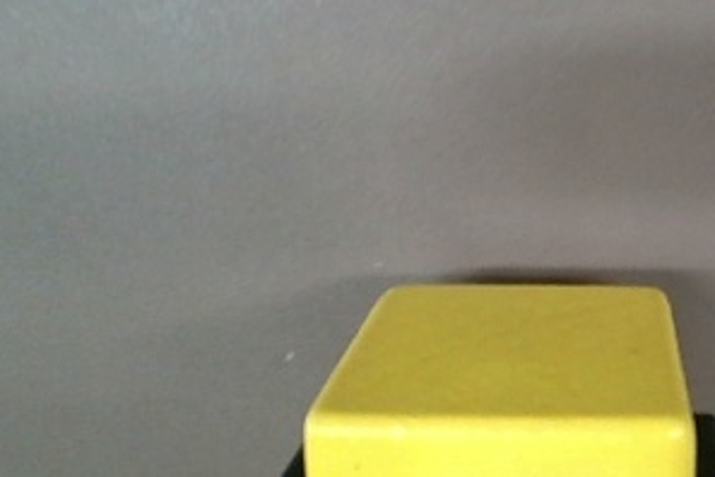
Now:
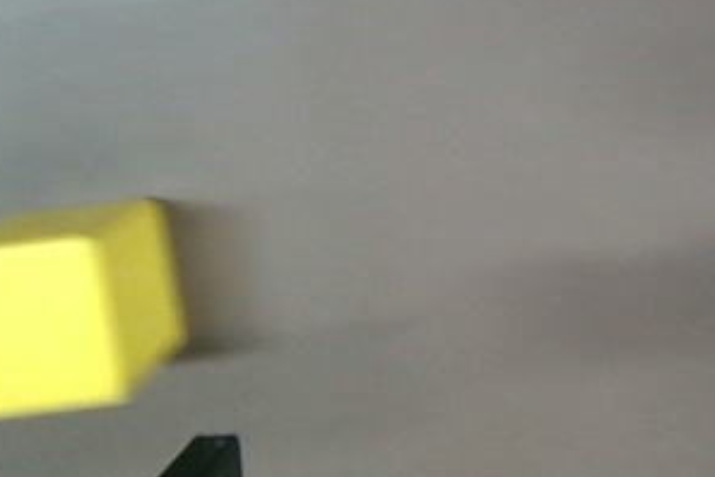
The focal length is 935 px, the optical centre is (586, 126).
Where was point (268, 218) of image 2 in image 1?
out of view
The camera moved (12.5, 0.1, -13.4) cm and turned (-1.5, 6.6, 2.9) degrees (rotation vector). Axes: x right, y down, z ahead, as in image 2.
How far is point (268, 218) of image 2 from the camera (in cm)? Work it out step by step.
In image 1: out of view, so can't triangulate
Depth by eye ≈ 30.8 cm
